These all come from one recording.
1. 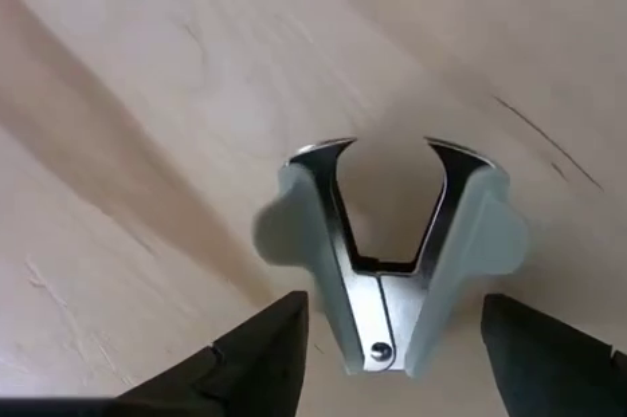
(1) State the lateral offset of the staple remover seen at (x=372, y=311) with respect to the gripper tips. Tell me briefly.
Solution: Close to 7 mm left.
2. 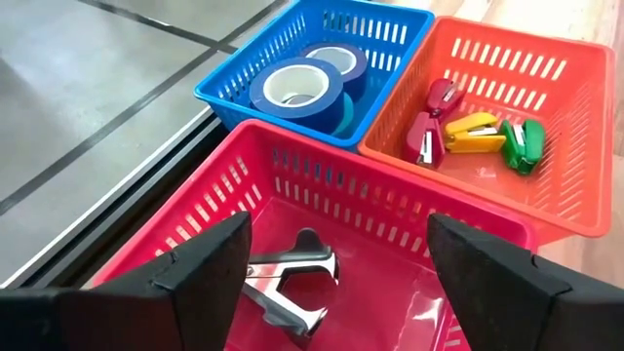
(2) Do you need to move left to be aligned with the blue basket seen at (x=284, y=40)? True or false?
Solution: true
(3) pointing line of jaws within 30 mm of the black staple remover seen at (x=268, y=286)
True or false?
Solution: false
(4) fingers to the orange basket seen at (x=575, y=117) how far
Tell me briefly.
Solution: About 184 mm.
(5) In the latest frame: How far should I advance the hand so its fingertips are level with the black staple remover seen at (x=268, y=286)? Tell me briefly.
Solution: 32 mm along the approach axis.
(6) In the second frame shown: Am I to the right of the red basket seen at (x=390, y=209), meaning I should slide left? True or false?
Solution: false
